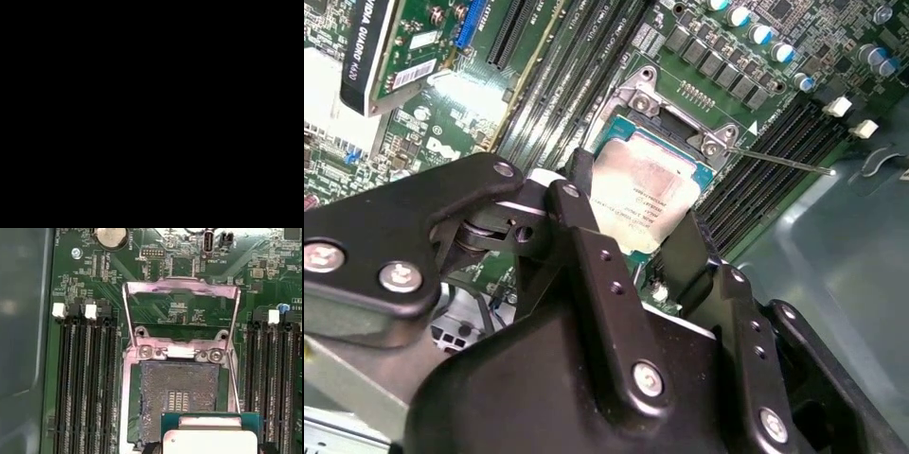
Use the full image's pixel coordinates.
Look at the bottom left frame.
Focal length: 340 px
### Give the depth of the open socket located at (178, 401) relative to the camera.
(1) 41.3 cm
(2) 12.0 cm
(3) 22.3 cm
(3) 22.3 cm

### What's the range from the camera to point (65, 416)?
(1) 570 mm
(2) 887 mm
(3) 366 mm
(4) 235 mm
(4) 235 mm

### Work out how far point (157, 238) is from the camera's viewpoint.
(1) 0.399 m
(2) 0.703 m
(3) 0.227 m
(3) 0.227 m

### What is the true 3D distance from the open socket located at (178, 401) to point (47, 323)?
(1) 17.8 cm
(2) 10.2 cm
(2) 10.2 cm

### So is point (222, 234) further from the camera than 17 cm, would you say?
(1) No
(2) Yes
(2) Yes

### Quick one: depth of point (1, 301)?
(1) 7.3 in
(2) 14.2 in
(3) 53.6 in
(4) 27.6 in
(1) 7.3 in

